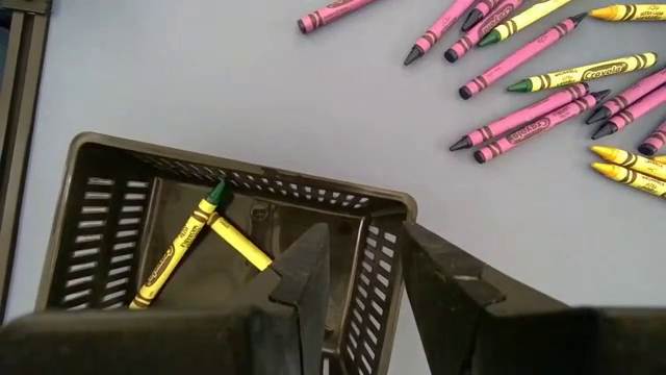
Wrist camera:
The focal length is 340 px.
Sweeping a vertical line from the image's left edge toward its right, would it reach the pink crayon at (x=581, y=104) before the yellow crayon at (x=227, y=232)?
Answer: no
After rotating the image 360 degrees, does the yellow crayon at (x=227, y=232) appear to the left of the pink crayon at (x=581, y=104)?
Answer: yes
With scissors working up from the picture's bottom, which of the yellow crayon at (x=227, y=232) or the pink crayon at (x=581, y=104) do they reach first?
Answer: the yellow crayon
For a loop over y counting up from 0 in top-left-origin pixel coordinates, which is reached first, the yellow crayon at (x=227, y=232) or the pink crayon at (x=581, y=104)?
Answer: the pink crayon
